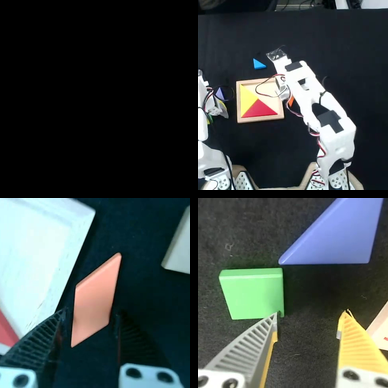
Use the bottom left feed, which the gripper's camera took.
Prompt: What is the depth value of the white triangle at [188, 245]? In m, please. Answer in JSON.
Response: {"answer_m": 0.111}

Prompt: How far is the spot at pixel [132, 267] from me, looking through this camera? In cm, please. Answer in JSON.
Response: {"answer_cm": 12.3}

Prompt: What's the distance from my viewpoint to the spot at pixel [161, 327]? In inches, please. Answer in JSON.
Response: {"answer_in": 5.7}

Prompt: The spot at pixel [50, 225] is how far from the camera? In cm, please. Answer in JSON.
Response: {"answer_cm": 10.8}

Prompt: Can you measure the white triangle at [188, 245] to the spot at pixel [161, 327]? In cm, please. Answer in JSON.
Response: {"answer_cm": 6.4}

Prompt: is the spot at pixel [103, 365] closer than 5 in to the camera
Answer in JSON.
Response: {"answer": false}

